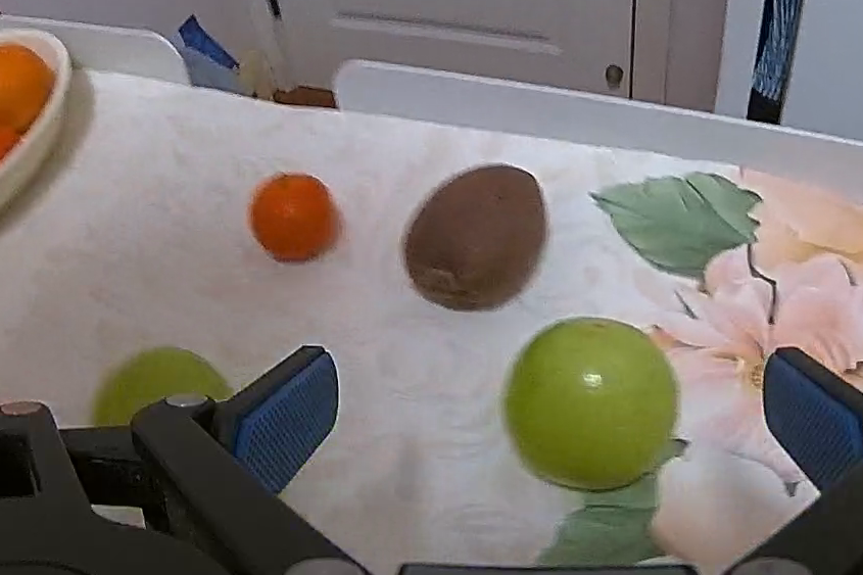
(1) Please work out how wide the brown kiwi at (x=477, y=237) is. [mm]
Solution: 55 mm.
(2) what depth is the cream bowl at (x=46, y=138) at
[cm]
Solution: 34.6 cm.
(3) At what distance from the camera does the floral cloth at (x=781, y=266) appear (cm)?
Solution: 29.3 cm.
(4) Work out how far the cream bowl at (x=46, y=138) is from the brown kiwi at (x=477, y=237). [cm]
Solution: 25.7 cm.
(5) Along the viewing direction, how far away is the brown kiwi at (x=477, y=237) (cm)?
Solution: 27.5 cm.
